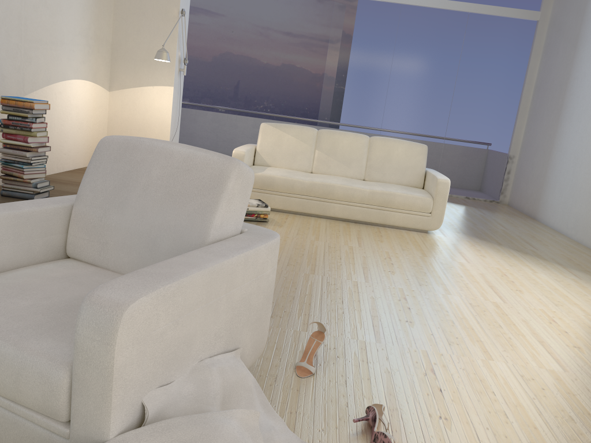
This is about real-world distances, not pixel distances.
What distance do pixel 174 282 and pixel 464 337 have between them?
73.3 inches

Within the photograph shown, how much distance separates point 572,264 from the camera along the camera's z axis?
182 inches

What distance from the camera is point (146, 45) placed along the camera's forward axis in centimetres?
546

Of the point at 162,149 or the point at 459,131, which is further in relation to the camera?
the point at 459,131

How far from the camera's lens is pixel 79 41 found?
15.8ft

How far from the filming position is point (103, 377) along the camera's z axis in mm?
1163

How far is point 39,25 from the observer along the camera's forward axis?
13.6 ft

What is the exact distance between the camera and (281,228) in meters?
4.48

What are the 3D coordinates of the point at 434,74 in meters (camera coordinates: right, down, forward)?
(2.11, -2.24, 7.76)

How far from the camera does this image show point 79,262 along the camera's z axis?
1894 mm

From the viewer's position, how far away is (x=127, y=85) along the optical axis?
219 inches

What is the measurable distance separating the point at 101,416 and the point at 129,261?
0.70 m

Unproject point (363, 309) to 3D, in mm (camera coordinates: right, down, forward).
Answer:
(378, 491, 2855)

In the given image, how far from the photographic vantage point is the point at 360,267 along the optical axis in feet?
11.9

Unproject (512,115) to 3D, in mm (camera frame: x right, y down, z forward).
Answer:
(3307, -1616, 7809)

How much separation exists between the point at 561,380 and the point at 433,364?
1.92ft

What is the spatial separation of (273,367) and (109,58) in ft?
14.9

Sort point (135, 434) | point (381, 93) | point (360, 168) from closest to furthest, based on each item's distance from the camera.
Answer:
1. point (135, 434)
2. point (360, 168)
3. point (381, 93)

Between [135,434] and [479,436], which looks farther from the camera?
[479,436]

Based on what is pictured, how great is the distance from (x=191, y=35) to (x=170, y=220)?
1128 cm

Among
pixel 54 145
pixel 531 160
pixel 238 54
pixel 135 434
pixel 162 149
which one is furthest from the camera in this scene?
pixel 238 54

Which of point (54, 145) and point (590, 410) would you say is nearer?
point (590, 410)

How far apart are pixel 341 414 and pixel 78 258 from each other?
3.69 feet
